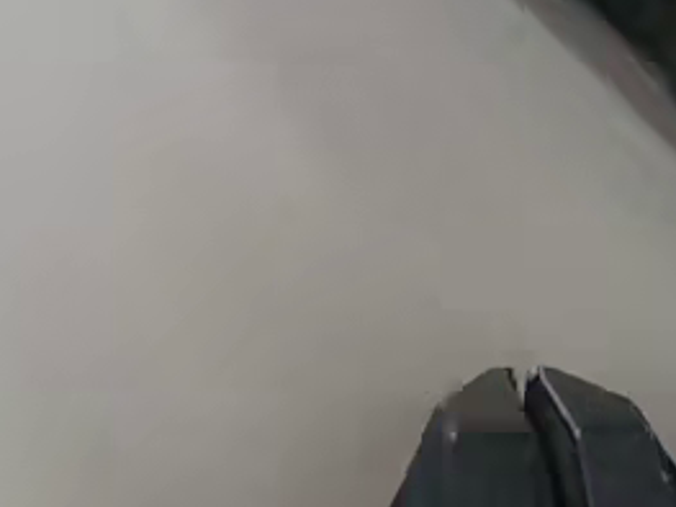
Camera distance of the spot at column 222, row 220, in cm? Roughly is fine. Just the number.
12
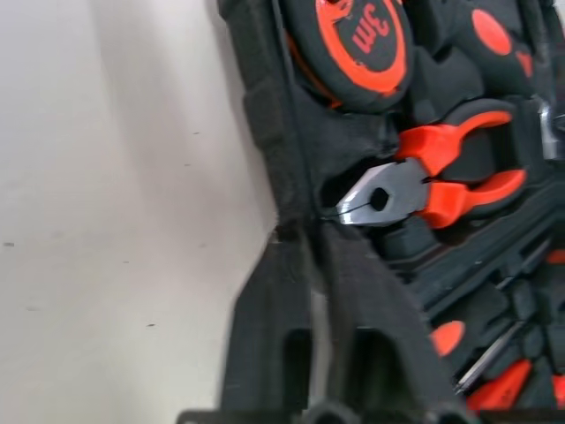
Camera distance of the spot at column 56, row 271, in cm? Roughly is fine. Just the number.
9
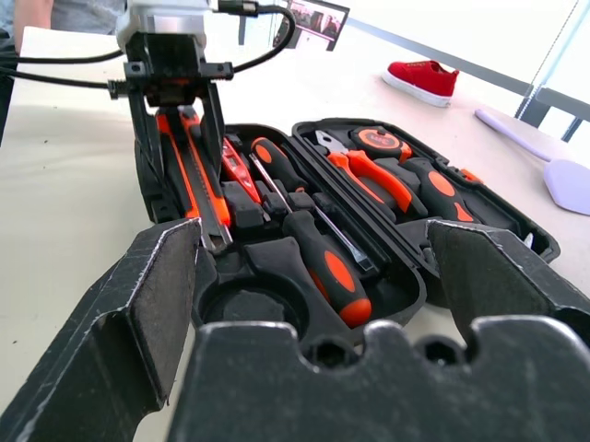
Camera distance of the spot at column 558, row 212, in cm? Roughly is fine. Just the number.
40
